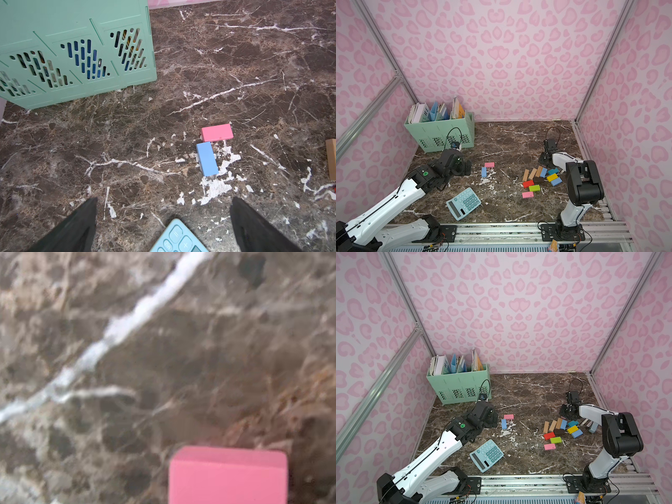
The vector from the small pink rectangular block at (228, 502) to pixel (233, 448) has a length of 1.4 centimeters.
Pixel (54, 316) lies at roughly 11.1 centimeters from the camera.
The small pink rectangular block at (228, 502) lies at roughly 7.9 centimeters from the camera.
